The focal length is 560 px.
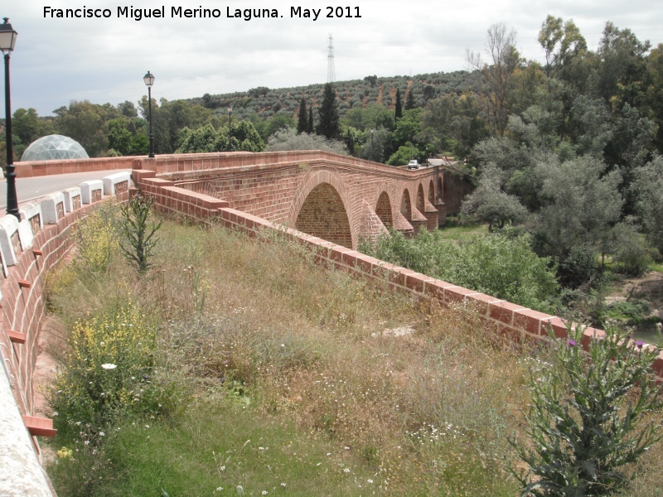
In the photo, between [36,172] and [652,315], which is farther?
[652,315]

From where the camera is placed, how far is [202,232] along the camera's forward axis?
7586 mm

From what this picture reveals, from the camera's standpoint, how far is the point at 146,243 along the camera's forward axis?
4.96 m

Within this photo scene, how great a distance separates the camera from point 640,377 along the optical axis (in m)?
2.59

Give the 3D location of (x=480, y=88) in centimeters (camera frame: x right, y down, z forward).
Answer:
(1126, -1213, 4266)

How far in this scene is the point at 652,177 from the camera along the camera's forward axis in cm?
2492

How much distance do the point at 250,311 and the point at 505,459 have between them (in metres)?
2.53

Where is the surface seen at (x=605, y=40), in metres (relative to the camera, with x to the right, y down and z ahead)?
(16.00, -12.18, 32.94)

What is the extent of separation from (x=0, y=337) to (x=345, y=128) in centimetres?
6478

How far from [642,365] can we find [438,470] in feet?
3.71

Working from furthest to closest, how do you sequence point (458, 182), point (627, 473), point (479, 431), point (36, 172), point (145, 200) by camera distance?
point (458, 182) → point (36, 172) → point (145, 200) → point (479, 431) → point (627, 473)

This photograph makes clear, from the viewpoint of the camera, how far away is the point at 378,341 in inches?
189

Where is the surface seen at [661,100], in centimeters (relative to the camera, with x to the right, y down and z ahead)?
(1863, -834, 3180)

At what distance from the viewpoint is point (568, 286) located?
2389 cm

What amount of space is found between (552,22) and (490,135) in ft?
29.2

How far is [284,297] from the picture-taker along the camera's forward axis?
551 cm

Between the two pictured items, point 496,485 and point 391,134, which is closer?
point 496,485

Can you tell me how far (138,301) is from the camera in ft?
14.1

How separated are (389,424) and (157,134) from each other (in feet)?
185

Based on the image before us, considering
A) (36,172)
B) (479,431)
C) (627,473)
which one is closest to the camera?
(627,473)

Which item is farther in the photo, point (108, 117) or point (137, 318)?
point (108, 117)

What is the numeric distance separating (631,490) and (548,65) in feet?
127

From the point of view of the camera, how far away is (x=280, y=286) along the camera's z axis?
5.84 metres
